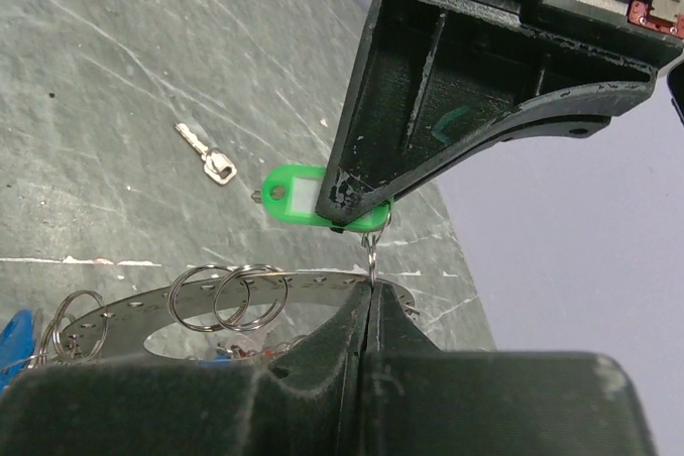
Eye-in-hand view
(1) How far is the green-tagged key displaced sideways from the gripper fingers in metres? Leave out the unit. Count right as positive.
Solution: -0.03
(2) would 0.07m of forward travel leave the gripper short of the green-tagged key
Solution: no
